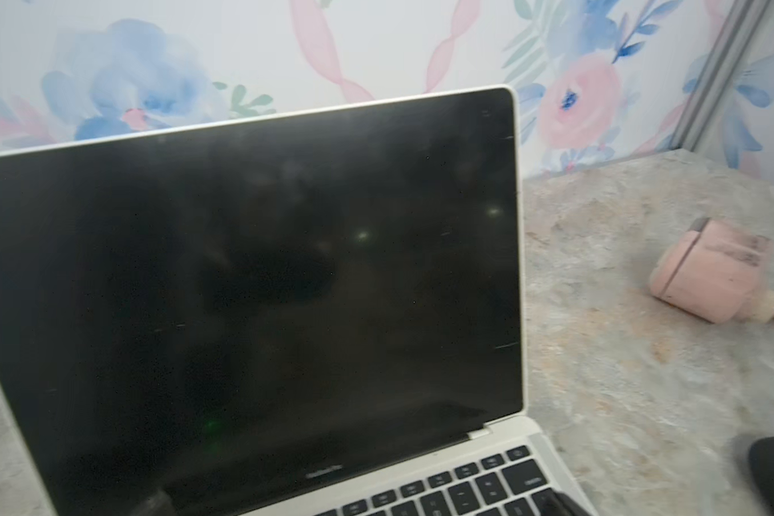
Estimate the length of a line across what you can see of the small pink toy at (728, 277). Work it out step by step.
Real size ~ 8.1 cm
Edges: (712, 322), (745, 233)
Size in pixels = sqrt((745 - 712)**2 + (322 - 233)**2) = 95 px
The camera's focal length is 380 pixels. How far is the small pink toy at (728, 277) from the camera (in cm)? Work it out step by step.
Distance = focal length * real size / size in pixels = 380 * 8.1 / 95 = 32.4 cm
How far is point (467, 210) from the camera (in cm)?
23.1
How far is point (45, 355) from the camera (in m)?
0.192
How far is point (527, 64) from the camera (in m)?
0.497
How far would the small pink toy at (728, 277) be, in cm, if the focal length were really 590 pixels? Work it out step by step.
Distance = focal length * real size / size in pixels = 590 * 8.1 / 95 = 50.3 cm
